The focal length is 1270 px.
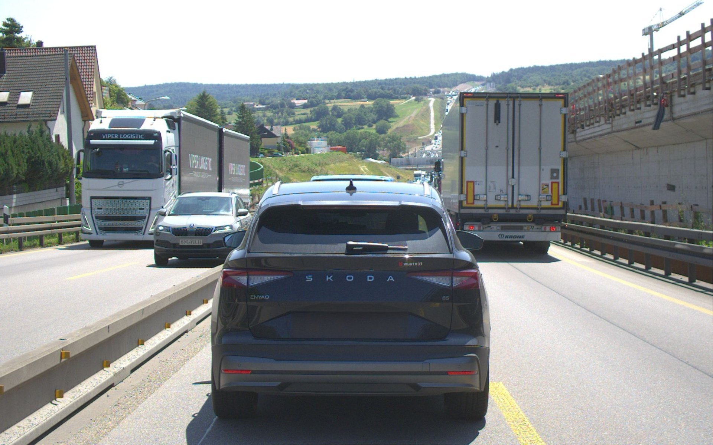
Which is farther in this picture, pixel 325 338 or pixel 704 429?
pixel 704 429

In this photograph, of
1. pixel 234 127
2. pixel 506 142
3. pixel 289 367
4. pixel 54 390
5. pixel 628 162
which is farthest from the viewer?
pixel 628 162

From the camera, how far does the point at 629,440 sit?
26.2ft

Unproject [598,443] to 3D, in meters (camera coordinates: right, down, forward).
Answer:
(1.53, 1.41, 7.98)

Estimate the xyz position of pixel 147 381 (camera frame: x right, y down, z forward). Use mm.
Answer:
(-1694, 1331, 10446)

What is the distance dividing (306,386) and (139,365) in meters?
3.67

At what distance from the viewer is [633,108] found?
4417cm

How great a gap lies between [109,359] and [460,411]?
10.4 feet

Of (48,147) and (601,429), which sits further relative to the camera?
(48,147)

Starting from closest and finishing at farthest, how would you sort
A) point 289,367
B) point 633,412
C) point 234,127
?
point 289,367 → point 633,412 → point 234,127

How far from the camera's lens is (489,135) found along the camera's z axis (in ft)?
98.8

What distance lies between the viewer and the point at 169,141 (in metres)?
36.8

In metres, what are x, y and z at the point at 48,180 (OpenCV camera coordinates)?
(-16.15, -1.99, 67.29)

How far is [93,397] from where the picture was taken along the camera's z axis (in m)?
8.98

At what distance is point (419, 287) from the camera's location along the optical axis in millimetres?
7406

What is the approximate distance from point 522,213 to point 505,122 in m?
2.17

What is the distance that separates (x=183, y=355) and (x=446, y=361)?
5.06 metres

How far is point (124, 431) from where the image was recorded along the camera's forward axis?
318 inches

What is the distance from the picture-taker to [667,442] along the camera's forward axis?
7.88m

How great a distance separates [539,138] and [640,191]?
21.1m

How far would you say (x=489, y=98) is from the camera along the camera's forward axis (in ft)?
98.8

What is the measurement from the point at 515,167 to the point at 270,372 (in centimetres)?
2323

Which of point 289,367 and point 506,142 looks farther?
point 506,142
